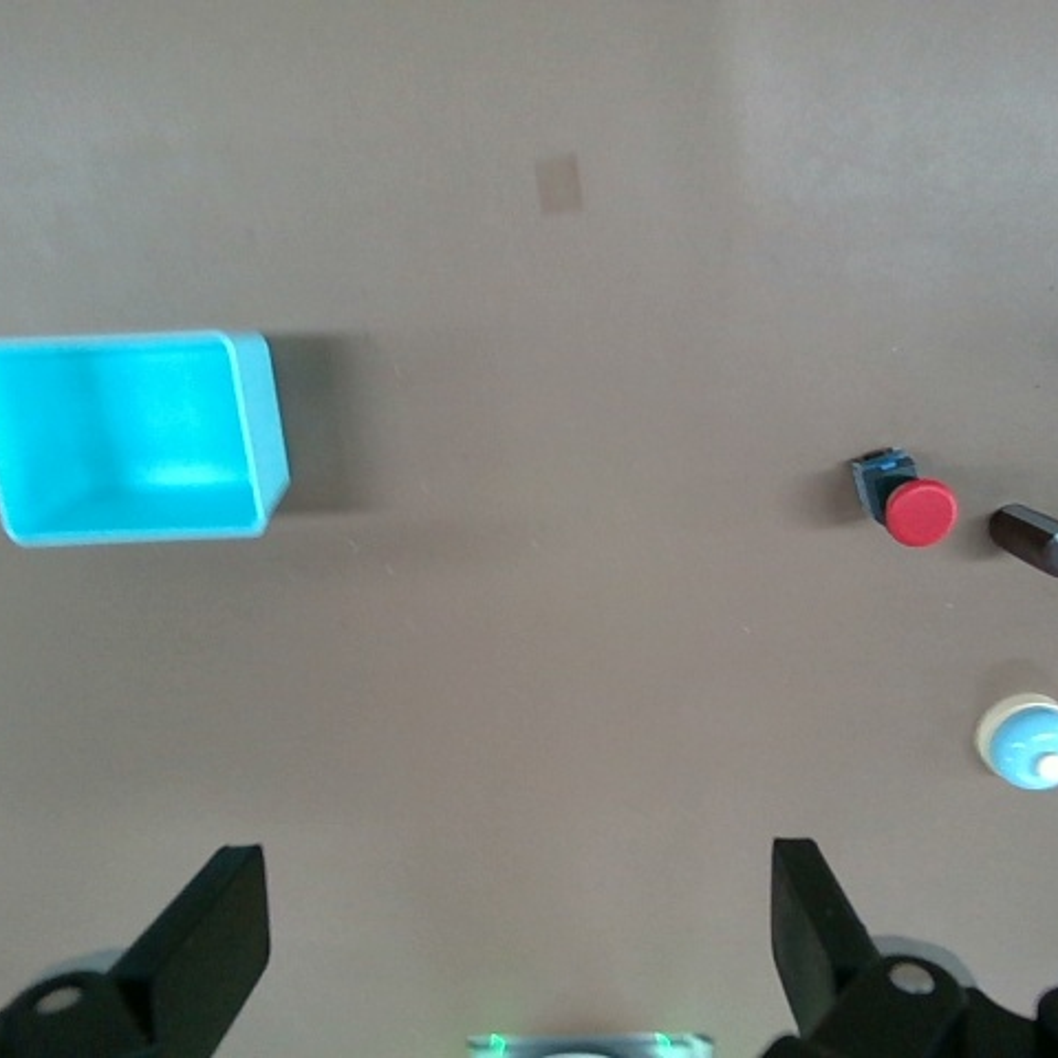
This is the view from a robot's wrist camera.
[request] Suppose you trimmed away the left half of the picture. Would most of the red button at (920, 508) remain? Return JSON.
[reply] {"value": "yes"}
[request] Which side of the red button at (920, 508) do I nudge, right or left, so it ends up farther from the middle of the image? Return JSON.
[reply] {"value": "left"}
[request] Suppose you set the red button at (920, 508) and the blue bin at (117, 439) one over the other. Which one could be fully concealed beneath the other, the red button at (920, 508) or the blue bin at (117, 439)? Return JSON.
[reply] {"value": "the red button"}
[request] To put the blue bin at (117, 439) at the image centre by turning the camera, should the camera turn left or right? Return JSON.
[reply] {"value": "left"}
